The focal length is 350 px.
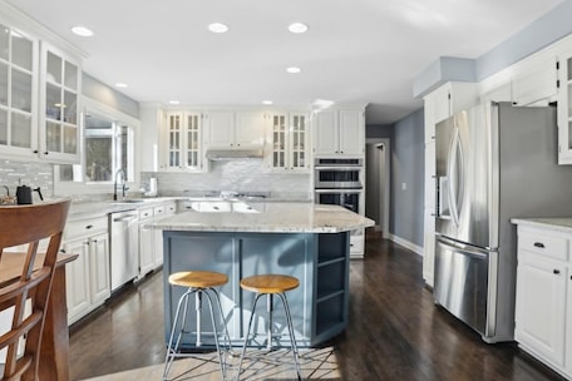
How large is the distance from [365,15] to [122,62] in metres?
2.55

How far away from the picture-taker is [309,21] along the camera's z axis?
275cm

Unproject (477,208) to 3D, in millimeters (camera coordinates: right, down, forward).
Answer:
(1465, 136, 2703)

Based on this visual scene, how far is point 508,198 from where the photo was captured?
256 centimetres

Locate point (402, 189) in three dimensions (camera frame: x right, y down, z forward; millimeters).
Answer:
(2213, -20, 6733)

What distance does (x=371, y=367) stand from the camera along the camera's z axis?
7.61ft

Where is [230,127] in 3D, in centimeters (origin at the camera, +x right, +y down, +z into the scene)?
(-90, -103, 572)

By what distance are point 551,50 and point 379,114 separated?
3800 millimetres

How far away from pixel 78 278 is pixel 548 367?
11.5 feet

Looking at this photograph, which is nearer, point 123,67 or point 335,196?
point 123,67

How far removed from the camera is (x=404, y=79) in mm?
4222

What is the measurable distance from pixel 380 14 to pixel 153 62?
7.78 ft

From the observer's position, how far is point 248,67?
12.6ft

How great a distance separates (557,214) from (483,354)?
1144 millimetres

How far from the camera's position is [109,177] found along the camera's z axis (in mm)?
4898

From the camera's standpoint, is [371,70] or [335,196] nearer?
[371,70]

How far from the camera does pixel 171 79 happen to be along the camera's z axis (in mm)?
4334

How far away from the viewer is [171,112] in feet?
19.0

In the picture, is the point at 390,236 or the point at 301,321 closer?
the point at 301,321

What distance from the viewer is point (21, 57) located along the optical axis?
2.67 meters

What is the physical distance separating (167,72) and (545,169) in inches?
149

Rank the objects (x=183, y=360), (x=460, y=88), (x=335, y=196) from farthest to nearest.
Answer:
1. (x=335, y=196)
2. (x=460, y=88)
3. (x=183, y=360)

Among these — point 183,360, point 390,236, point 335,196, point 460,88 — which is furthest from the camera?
point 390,236
